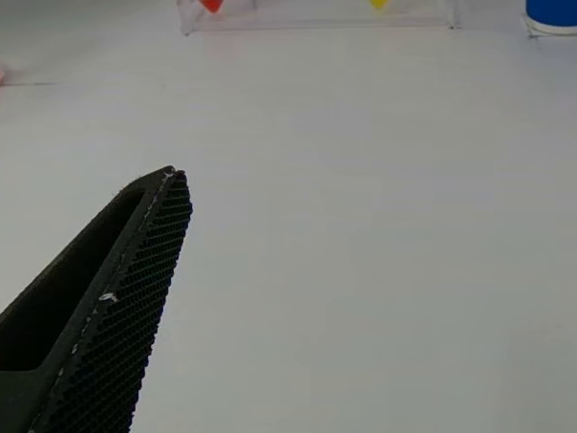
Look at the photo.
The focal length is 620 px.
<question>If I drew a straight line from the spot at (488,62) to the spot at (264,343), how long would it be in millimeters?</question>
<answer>That's roughly 303 millimeters.</answer>
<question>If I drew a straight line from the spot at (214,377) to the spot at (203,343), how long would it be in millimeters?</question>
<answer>That's roughly 19 millimeters.</answer>
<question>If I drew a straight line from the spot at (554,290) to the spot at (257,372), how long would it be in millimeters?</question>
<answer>That's roughly 141 millimeters.</answer>
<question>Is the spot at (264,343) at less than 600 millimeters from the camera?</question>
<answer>yes</answer>
